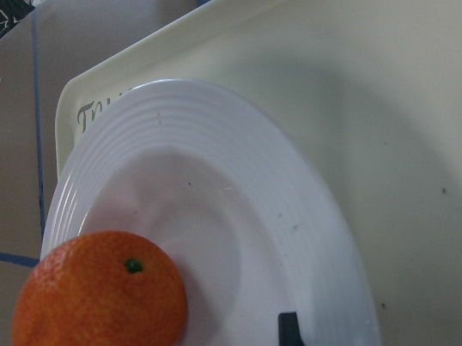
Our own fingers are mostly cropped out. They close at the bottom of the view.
Left/right offset of the orange with respect to the end effector? Use mm. Say it as you would aloud.
Eighty-four millimetres to the left.

Depth estimate for the orange, please. Use mm. Say it as you would aloud.
One hundred sixty-four millimetres.

